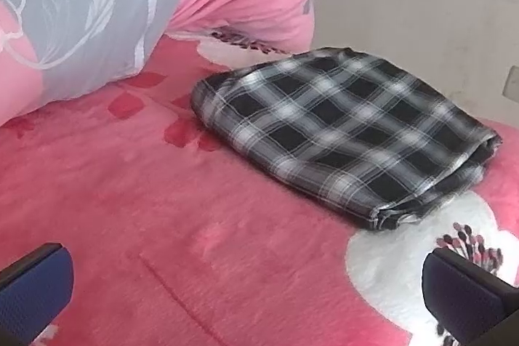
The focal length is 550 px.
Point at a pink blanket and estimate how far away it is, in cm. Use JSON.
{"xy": [214, 282], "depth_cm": 37.2}
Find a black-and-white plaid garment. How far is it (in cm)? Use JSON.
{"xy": [339, 125], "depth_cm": 53.2}
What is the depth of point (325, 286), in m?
0.377
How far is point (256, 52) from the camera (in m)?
0.739
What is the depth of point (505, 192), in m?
0.508
